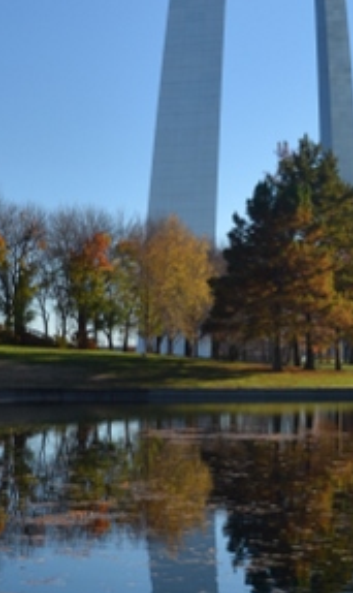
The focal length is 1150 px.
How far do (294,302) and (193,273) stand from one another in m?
9.89

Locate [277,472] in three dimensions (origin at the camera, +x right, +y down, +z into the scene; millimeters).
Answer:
(1350, 2345, 15232)

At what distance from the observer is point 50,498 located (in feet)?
40.9

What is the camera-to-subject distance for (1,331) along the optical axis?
5840 centimetres

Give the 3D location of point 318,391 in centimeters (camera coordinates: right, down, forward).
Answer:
(485, 324, 3894)

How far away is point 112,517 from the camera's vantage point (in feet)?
36.2

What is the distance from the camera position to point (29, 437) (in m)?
22.2

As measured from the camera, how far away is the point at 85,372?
41436mm

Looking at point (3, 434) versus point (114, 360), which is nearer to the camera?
point (3, 434)

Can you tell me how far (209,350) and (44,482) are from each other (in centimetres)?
5086

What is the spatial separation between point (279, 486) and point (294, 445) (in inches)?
247

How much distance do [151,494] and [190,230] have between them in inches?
1642

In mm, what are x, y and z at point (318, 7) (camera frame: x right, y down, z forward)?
(6670, -13453, 54279)

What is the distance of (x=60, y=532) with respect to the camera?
10208mm

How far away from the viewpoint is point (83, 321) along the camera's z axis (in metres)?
63.8

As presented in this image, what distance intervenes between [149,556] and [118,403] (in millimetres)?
27739

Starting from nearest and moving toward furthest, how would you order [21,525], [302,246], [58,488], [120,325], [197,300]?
1. [21,525]
2. [58,488]
3. [302,246]
4. [197,300]
5. [120,325]

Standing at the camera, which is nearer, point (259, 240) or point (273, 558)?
point (273, 558)

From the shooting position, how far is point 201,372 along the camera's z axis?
42010 mm

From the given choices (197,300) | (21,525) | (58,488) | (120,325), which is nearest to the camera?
(21,525)

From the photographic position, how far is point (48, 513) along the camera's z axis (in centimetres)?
1134

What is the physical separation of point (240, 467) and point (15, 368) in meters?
25.9

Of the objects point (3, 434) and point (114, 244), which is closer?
point (3, 434)
